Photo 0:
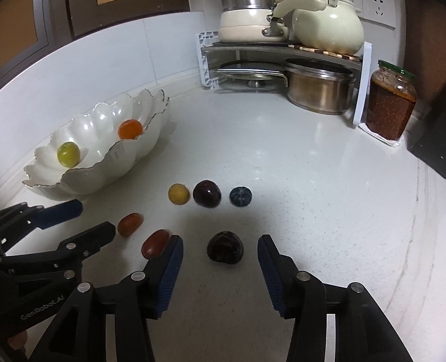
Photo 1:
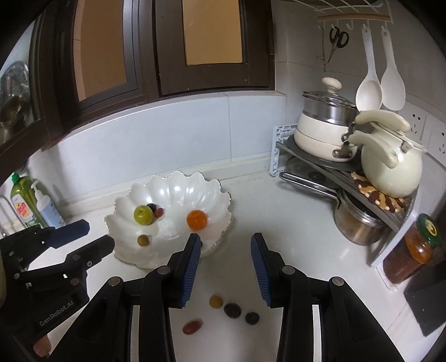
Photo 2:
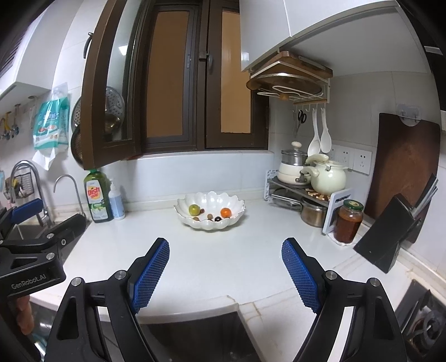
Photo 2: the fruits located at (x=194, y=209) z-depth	27.4 inches
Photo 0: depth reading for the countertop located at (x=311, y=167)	9.0 inches
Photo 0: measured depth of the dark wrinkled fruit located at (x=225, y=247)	5.5 inches
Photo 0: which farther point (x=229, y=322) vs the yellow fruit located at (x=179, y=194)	the yellow fruit located at (x=179, y=194)
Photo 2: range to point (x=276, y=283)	14.9 inches
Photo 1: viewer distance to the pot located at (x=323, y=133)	12.4 inches
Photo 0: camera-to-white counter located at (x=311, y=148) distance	10.2 inches
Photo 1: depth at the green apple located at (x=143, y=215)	14.1 inches
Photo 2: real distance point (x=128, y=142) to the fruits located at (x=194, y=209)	15.6 inches
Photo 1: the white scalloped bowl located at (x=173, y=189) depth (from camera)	17.4 inches
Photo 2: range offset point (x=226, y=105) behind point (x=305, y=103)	6.2 inches
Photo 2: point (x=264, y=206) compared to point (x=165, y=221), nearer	point (x=165, y=221)
